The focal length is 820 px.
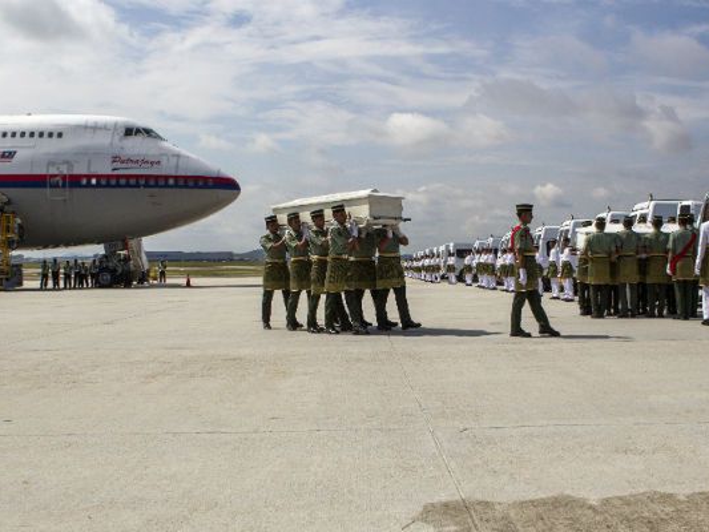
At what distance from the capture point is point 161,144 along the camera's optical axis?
29.2 m

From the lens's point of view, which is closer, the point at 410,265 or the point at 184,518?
the point at 184,518

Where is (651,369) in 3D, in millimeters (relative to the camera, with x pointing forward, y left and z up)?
(7311, -2658, -924)

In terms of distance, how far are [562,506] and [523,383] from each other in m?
3.17

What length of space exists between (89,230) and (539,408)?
26.5 meters

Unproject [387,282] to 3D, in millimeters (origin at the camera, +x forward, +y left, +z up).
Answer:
(11758, -479, -240)

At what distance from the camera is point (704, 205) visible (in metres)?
14.4

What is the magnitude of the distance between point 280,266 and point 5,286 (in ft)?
68.3

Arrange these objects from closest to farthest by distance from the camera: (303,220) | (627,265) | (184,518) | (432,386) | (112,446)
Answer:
(184,518) < (112,446) < (432,386) < (627,265) < (303,220)

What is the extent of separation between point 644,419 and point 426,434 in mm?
1432

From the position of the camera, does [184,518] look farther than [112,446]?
No

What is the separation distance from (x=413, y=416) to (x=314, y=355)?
141 inches

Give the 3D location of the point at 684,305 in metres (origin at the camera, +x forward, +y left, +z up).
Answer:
(13.48, -5.45, -0.65)

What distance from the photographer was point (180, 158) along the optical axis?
28.9m

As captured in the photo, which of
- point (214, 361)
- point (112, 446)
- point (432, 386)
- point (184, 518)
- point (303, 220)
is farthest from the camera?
point (303, 220)

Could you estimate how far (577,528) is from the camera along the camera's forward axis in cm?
322

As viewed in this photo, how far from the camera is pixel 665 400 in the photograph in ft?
18.9

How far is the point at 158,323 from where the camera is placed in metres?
13.5

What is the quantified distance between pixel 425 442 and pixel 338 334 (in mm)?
6946

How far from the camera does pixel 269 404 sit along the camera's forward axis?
592 cm

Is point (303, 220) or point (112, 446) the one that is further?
point (303, 220)

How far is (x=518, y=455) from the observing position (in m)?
4.33

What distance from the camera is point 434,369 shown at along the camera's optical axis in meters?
7.63
